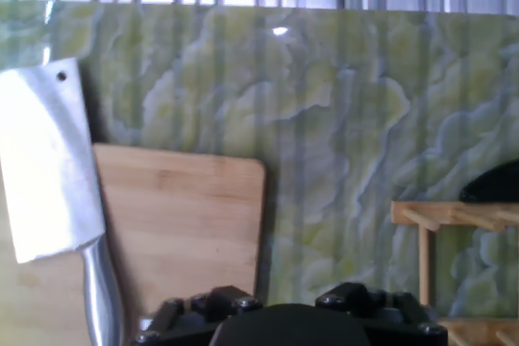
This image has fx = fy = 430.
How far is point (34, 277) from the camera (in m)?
0.408
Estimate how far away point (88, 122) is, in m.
0.426
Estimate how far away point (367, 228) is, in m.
0.426
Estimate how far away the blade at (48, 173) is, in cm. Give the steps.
True size ≈ 17.7 cm
Edge pixels: (31, 67), (62, 251)
Apparent size = sqrt((62 - 31)^2 + (251 - 67)^2) = 187 px
Depth = focal length * true size / apparent size = 430 * 17.7 / 187 = 40.7 cm
